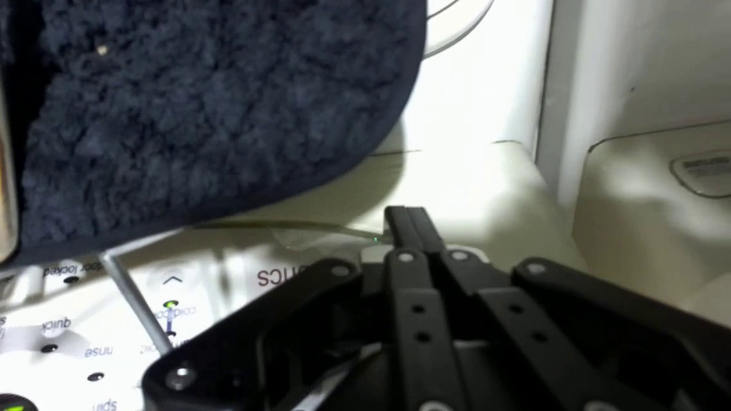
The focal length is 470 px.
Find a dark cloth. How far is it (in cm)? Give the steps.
Position in the image: (216, 90)
Opposite edges: (9, 107), (406, 102)
Apparent span = √((406 - 9)² + (107 - 102)²) = 397 px
Physical span ≈ 8.9 cm
Depth = focal length · physical span / apparent span = 470 · 8.9 / 397 = 10.5 cm
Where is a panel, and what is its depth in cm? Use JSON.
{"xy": [69, 360], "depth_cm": 17.3}
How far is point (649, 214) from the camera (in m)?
0.216
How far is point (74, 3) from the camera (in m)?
0.098
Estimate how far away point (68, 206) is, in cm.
11.1
